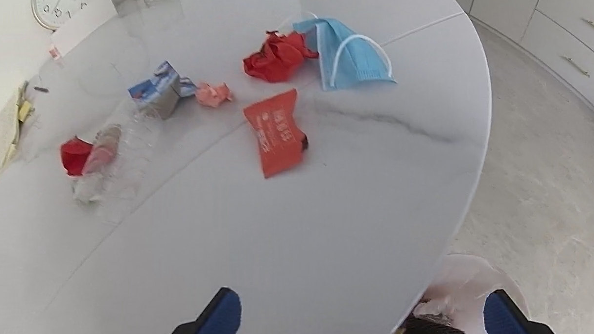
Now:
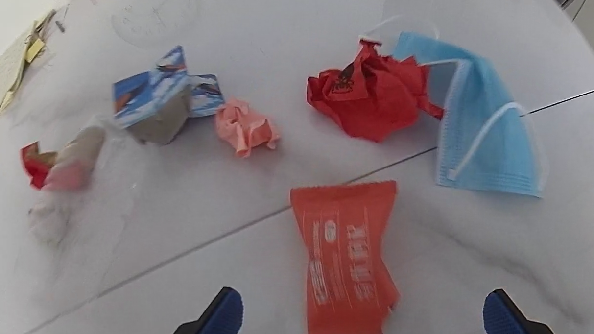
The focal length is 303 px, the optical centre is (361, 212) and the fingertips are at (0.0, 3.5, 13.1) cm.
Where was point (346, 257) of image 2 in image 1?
[275, 123]
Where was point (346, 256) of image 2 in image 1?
[274, 122]
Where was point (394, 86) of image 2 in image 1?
[287, 48]
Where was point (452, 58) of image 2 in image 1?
[314, 24]
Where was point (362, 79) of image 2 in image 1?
[270, 50]
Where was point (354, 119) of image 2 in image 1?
[272, 73]
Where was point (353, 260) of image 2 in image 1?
[278, 122]
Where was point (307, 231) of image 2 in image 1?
[254, 121]
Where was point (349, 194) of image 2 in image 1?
[272, 100]
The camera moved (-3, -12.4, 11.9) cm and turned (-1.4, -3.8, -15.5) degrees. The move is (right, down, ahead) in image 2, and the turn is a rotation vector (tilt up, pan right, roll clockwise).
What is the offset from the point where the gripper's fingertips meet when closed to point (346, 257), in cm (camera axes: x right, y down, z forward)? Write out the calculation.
Same point in image 1: (275, 123)
Lens distortion: too large to triangulate
Depth by eye: about 14.0 cm
Right of the camera = (x - centre x) * depth / focal length = (346 - 361) * 14.0 / 303 = -0.7 cm
Down from the camera = (y - centre y) * depth / focal length = (257 - 212) * 14.0 / 303 = 2.1 cm
From the fingertips = (right, down, depth) - fingertips = (-0.7, 2.1, 14.0) - (0.0, 3.5, 13.1) = (-0.7, -1.4, 0.9) cm
Between the fingers? maybe
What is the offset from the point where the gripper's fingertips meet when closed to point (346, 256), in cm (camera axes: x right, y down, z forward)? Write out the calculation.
Same point in image 1: (274, 122)
Lens distortion: too large to triangulate
Depth by eye: about 14.1 cm
Right of the camera = (x - centre x) * depth / focal length = (346 - 361) * 14.1 / 303 = -0.7 cm
Down from the camera = (y - centre y) * depth / focal length = (256 - 212) * 14.1 / 303 = 2.0 cm
From the fingertips = (right, down, depth) - fingertips = (-0.7, 2.0, 14.1) - (0.0, 3.5, 13.1) = (-0.7, -1.5, 1.0) cm
Between the fingers? maybe
